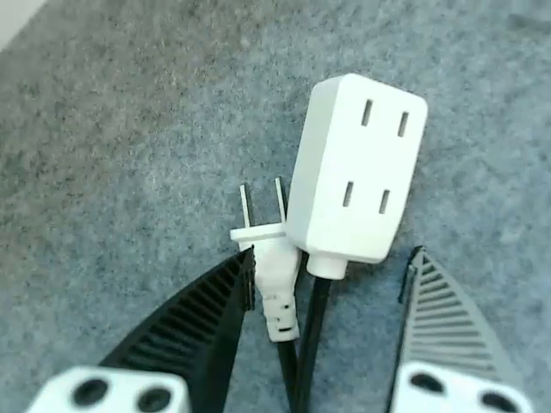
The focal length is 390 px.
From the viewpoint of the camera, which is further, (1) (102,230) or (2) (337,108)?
(1) (102,230)

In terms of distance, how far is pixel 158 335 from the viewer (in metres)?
0.09

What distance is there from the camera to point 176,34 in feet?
0.50

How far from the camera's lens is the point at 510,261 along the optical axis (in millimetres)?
107

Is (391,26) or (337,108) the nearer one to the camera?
(337,108)

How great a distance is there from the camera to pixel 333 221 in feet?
0.32

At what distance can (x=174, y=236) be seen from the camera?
142mm

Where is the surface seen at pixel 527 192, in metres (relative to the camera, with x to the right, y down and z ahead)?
(0.070, -0.004, 0.108)

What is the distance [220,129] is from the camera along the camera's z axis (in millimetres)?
141

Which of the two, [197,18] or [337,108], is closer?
[337,108]

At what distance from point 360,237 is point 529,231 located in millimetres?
48

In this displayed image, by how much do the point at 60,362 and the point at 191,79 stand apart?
12.1cm

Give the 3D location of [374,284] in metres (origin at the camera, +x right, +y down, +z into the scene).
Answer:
(0.030, 0.023, 0.118)

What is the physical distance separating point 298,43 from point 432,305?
0.10 meters

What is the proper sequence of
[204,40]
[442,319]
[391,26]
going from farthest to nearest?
1. [204,40]
2. [391,26]
3. [442,319]

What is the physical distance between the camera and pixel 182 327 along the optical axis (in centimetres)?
9.4

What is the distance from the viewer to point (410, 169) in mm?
101

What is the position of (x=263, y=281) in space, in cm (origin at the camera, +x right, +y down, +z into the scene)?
(-0.3, 2.3, 11.8)

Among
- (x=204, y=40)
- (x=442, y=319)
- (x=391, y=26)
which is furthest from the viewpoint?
(x=204, y=40)

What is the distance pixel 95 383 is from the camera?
7.4cm

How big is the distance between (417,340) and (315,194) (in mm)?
40

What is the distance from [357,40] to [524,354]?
4.14 inches

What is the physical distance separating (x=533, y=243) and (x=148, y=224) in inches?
4.90
